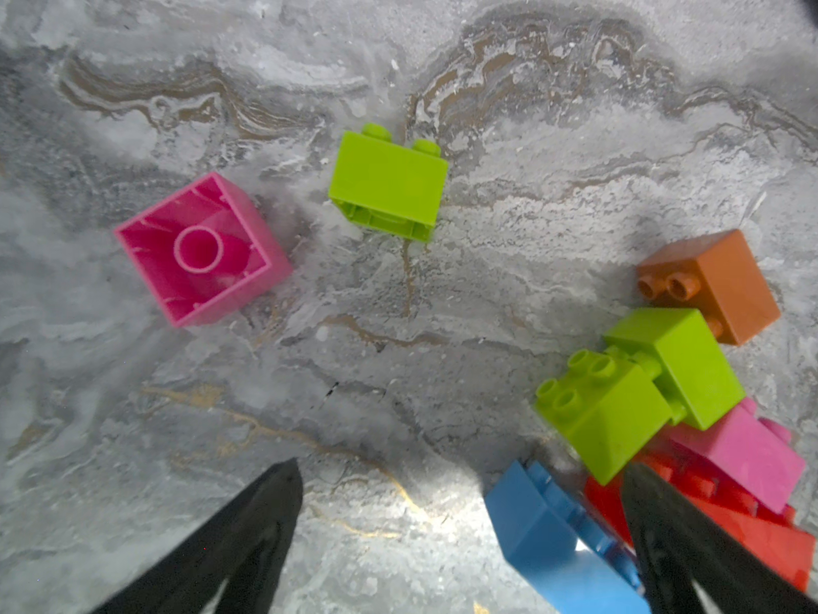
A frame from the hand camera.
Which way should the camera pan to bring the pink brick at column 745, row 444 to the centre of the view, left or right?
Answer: right
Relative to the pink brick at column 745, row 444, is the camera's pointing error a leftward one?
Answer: yes
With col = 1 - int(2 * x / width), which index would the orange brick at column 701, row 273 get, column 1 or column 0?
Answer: column 0
